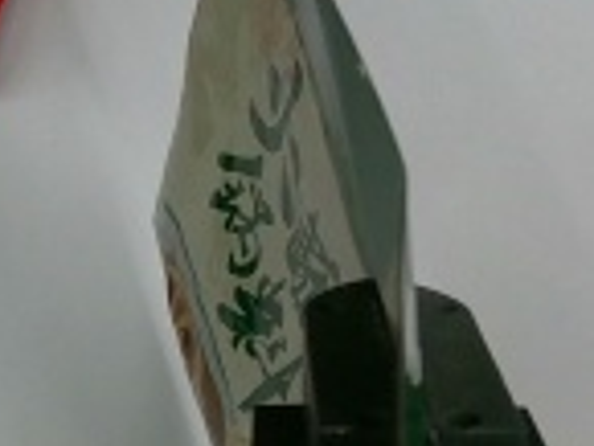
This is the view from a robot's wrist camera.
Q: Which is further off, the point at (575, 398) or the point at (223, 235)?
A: the point at (575, 398)
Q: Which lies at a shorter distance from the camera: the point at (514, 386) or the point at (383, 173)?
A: the point at (383, 173)
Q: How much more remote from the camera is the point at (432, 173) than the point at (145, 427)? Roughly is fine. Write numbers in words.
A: six centimetres
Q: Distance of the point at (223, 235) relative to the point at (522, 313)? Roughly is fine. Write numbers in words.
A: eighteen centimetres
